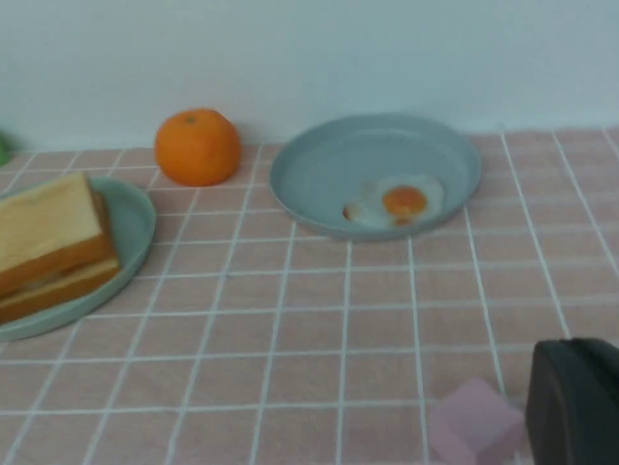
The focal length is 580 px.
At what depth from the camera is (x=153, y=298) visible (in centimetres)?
44.4

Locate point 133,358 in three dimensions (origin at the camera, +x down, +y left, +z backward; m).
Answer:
(0.084, 0.118, -0.400)

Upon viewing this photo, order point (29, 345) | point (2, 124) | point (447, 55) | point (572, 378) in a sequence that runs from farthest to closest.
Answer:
1. point (2, 124)
2. point (447, 55)
3. point (29, 345)
4. point (572, 378)

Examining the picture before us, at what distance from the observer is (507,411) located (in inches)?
11.47

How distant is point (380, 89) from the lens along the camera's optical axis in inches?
22.22

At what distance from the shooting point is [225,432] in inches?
13.56

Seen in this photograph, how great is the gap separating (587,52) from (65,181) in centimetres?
47.0

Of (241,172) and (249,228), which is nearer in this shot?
(249,228)

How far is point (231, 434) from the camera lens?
1.125 feet

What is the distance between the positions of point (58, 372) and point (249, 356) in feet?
0.419

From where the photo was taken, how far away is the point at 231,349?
0.395 meters

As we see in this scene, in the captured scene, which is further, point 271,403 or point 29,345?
point 29,345

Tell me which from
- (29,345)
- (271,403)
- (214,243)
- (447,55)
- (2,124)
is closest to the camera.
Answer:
(271,403)

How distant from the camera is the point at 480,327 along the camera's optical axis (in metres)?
0.382

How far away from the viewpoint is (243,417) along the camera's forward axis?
351mm

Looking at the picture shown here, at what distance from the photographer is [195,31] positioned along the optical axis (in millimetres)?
548

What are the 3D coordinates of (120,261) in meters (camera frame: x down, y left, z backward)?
(0.023, 0.148, -0.468)

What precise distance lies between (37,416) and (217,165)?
0.255 m

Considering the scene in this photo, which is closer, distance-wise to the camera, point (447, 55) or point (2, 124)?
point (447, 55)

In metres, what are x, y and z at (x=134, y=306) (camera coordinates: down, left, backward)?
(0.055, 0.129, -0.439)

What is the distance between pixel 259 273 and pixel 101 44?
0.932ft

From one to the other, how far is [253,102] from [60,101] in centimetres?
19.6

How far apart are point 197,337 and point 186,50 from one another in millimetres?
290
